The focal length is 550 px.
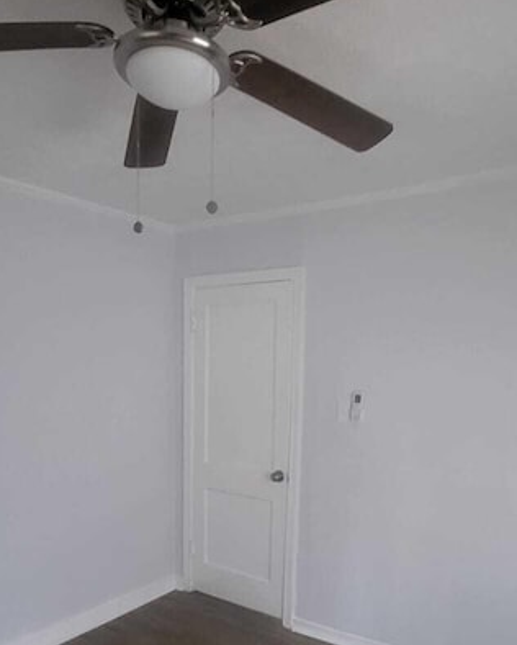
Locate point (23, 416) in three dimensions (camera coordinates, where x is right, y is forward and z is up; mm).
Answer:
(-1200, 2753, -499)

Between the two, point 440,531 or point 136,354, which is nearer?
point 440,531

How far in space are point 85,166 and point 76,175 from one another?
0.16 meters

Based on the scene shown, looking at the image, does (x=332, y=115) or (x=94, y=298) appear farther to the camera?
(x=94, y=298)

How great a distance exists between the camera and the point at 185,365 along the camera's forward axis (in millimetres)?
3636

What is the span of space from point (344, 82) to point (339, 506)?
2.02 m

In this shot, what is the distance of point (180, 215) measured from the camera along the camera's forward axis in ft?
11.3

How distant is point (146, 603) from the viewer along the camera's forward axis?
328 centimetres

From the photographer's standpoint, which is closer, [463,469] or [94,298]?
[463,469]

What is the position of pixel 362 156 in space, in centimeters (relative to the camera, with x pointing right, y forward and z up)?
(43, 250, 66)

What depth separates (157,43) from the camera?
49.0 inches

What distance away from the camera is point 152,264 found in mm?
3556

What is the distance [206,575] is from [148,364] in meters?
1.46

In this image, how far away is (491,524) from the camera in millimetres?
2454

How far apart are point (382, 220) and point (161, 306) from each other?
1.45m

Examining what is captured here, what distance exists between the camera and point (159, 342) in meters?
3.55

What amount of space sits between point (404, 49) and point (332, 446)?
1.91 m

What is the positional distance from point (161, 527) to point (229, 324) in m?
1.42

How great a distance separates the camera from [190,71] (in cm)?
130

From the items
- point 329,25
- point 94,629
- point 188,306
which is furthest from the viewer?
point 188,306

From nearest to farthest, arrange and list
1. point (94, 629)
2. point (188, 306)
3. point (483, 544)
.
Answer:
point (483, 544) → point (94, 629) → point (188, 306)

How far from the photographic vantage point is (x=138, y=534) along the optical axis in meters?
3.31

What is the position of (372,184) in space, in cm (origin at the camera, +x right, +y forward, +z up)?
(55, 285, 62)
